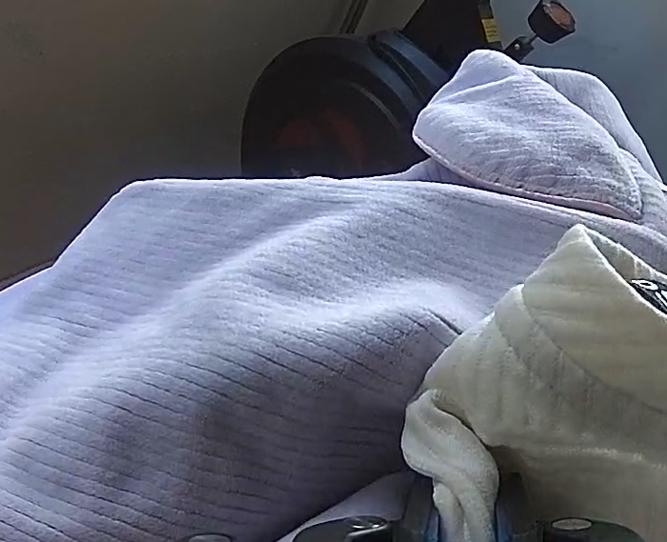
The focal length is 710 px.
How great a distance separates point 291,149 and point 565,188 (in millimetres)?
973

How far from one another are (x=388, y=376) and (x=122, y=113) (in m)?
1.076

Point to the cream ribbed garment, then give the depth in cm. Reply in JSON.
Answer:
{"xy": [664, 398], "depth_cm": 11.5}

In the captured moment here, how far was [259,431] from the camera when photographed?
0.156 metres

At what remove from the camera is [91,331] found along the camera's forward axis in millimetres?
195

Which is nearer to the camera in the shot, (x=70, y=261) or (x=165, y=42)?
(x=70, y=261)

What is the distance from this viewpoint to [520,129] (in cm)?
22.9

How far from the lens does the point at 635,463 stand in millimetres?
117

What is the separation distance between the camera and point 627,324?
0.117 meters

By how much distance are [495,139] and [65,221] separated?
1.104m

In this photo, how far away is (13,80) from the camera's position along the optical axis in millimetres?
939

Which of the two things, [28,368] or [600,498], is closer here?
[600,498]

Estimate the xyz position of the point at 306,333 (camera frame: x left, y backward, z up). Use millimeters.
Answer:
(6, -166, -15)

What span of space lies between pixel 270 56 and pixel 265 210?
44.80 inches

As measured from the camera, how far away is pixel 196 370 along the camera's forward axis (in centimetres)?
16.2

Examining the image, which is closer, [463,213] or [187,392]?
[187,392]

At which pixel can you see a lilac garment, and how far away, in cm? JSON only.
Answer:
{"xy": [159, 351], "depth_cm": 17.0}

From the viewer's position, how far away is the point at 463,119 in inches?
9.42

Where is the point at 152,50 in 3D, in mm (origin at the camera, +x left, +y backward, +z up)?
(301, -1092, 353)
